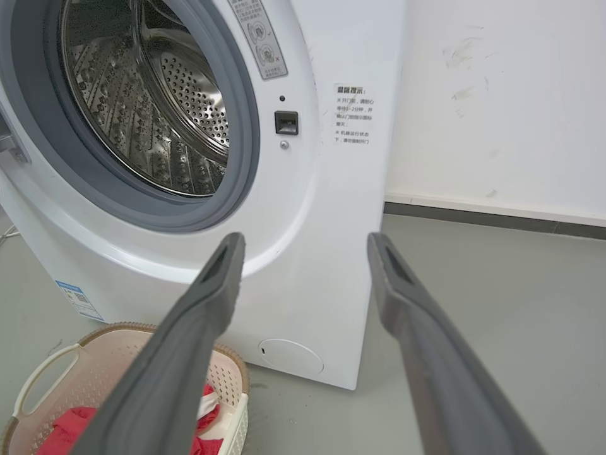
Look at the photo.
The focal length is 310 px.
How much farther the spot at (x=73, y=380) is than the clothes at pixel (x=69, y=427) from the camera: 7.3 centimetres.
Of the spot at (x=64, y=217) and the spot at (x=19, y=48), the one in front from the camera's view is the spot at (x=19, y=48).
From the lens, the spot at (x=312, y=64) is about 24.0 centimetres away.
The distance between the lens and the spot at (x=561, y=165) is 76.2 centimetres.
